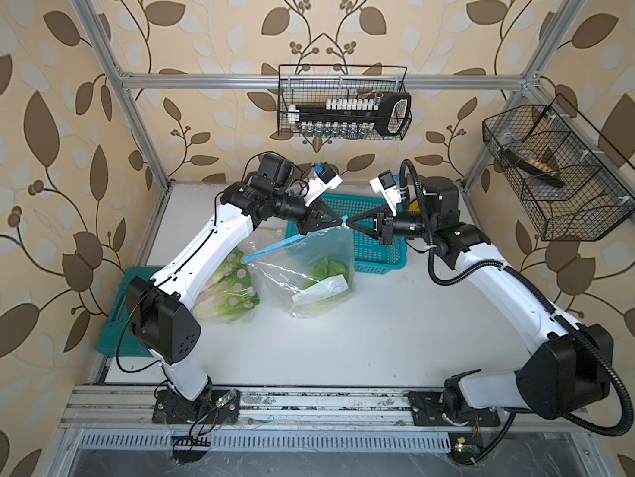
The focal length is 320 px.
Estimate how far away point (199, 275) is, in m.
0.480
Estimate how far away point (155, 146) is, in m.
1.150
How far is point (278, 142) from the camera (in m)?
1.117
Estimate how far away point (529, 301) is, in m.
0.464
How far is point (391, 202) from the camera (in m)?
0.665
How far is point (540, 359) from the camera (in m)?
0.424
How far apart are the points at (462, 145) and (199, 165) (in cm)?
95.6
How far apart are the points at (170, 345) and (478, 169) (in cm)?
118.1
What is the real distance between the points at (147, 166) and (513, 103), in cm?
123.7
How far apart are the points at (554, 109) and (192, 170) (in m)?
1.141
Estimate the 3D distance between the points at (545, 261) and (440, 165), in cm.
47.1
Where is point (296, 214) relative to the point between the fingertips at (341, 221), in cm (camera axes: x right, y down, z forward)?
-10.1, -1.4, -6.2
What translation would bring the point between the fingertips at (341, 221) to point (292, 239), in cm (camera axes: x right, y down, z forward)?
-11.1, 4.4, 3.3
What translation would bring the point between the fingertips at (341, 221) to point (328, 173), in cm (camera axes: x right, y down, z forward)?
-3.7, -9.6, -8.0
